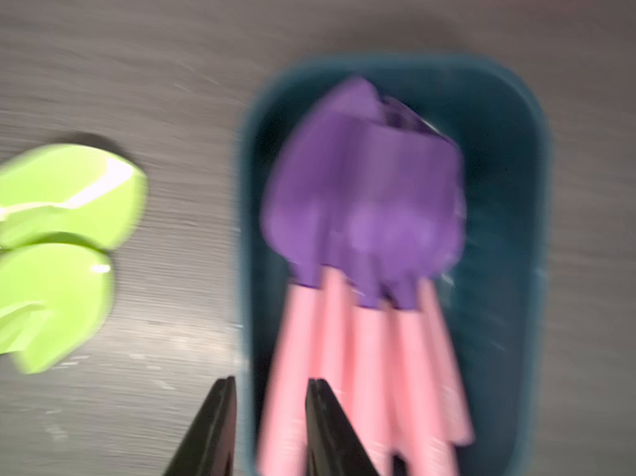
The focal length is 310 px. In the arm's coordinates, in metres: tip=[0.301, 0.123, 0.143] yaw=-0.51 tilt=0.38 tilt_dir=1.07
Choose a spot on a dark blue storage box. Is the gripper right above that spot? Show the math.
Dark blue storage box: pixel (515, 223)
Going straight down, the gripper lands at: (279, 274)
Gap right in the picture ~ 0.136 m
Gap up in the picture ~ 0.040 m
Picture right, in the arm's axes = (cos(yaw), sin(yaw)) = (cos(-0.51), sin(-0.51)) = (0.873, -0.488)
Picture up, in the arm's axes = (-sin(yaw), cos(yaw)) = (0.488, 0.873)
Move = gap right * picture right + gap up * picture up = 0.136 * (0.873, -0.488) + 0.040 * (0.488, 0.873) = (0.138, -0.031) m
Goal = tip + move = (0.301, 0.123) + (0.138, -0.031) = (0.439, 0.092) m
Distance to move = sqrt(0.138**2 + (-0.031)**2) = 0.141 m
Lined up (within 0.02 m)? 0.141 >= 0.02, so no
